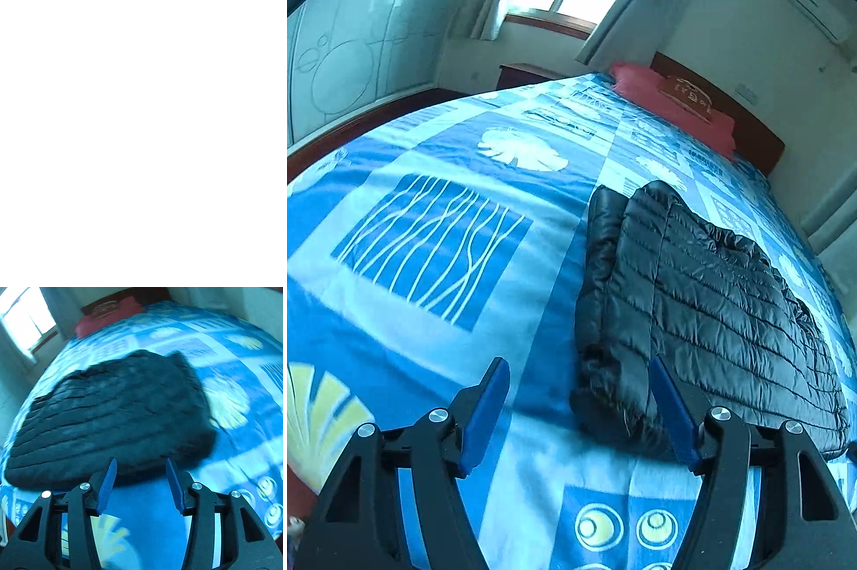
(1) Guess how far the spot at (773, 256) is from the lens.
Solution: 22.8 inches
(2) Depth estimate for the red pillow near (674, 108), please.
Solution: 44.5 inches
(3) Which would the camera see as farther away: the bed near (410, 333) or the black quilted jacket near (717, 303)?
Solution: The black quilted jacket
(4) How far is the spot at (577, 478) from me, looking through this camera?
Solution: 5.4 inches
